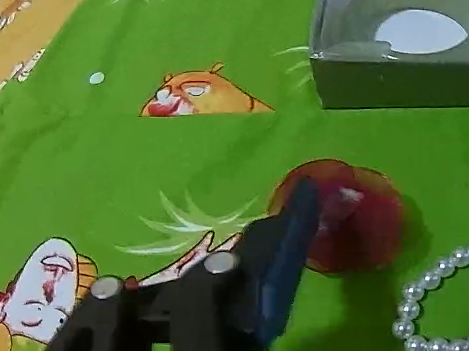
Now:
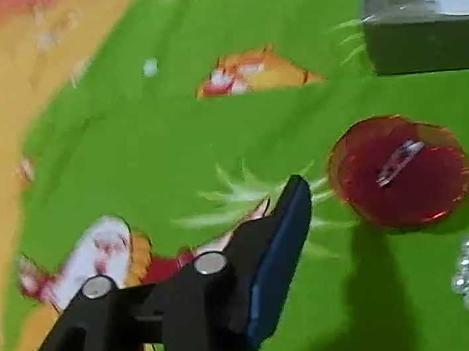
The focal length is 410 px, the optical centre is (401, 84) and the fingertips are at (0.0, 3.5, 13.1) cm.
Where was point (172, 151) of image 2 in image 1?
[116, 173]
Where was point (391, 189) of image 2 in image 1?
[329, 235]
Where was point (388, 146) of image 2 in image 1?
[330, 191]
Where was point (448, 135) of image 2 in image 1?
[387, 183]
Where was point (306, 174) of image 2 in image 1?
[250, 208]
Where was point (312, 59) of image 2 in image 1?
[259, 84]
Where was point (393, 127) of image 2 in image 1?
[336, 171]
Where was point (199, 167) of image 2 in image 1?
[143, 193]
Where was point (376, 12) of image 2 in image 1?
[326, 48]
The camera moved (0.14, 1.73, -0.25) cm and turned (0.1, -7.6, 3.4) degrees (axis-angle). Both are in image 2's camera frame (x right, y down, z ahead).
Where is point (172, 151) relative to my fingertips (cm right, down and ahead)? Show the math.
Same point in image 1: (116, 173)
Lens distortion: too large to triangulate
Depth ≈ 17.7 cm
Right of the camera ≈ -11.3 cm
Down from the camera ≈ 3.3 cm
From the fingertips = (right, down, depth) - fingertips = (-11.3, 3.3, 17.7) - (0.0, 3.5, 13.1) = (-11.3, -0.2, 4.6) cm
Between the fingers? no
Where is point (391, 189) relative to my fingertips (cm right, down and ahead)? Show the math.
Same point in image 1: (329, 235)
Lens distortion: too large to triangulate
Depth ≈ 13.7 cm
Right of the camera = (x - centre x) · depth / focal length = (391 - 401) · 13.7 / 410 = -0.3 cm
Down from the camera = (y - centre y) · depth / focal length = (189 - 84) · 13.7 / 410 = 3.5 cm
From the fingertips = (right, down, depth) - fingertips = (-0.3, 3.5, 13.7) - (0.0, 3.5, 13.1) = (-0.3, 0.0, 0.6) cm
Between the fingers? maybe
